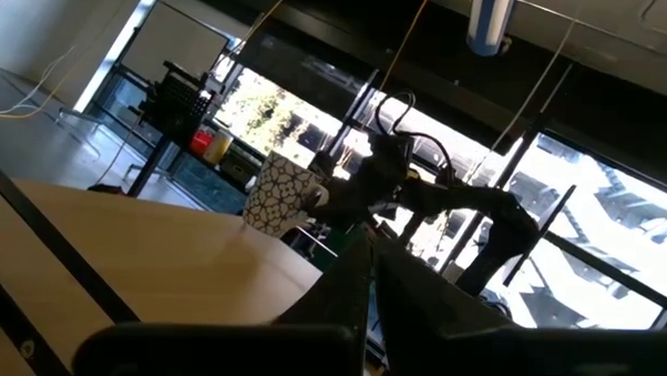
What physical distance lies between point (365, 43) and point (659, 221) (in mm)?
2758

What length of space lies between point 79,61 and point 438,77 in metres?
3.491

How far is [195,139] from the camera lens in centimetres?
213.2

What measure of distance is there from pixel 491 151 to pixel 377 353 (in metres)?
2.665

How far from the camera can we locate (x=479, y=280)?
28.22 inches

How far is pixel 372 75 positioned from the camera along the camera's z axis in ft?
10.877

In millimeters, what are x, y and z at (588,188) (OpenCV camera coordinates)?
(2037, 0, 2825)

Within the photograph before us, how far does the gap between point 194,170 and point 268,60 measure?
1.313 m

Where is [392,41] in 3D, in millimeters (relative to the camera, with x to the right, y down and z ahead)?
(532, -1315, 3214)

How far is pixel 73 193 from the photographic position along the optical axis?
0.985 feet

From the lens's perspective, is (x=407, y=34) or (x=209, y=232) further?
(x=407, y=34)

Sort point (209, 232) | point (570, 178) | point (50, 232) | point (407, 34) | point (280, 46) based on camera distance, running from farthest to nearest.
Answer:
1. point (280, 46)
2. point (407, 34)
3. point (570, 178)
4. point (209, 232)
5. point (50, 232)

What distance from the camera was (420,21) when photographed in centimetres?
319.1

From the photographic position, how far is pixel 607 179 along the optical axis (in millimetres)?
2788

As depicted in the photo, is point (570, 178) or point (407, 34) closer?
point (570, 178)

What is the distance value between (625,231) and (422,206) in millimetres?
3015

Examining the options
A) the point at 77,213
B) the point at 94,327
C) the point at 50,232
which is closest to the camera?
the point at 94,327

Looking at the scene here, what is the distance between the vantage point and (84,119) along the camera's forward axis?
3.584m

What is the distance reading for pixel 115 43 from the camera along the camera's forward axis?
363.5 centimetres

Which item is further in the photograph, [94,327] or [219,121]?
[219,121]

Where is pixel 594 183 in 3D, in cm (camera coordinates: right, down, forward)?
(207.5, -3.5, 281.5)

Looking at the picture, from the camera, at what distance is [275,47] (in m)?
3.580

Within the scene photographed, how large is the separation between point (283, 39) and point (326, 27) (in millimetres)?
469
